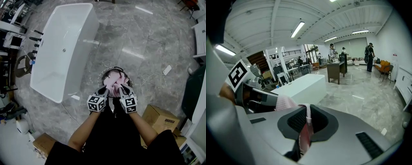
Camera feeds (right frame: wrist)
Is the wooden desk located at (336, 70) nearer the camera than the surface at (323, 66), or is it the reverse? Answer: The wooden desk located at (336, 70), it seems.
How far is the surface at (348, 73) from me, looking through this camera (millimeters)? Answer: About 2253 mm from the camera.
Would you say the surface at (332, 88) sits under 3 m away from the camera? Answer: yes
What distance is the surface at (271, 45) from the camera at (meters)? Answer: 2.350 m.
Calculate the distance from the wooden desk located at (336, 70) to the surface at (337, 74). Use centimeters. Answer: Just about 12.6 cm.
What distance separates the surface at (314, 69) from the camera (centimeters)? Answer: Roughly 483.0 cm from the viewpoint.
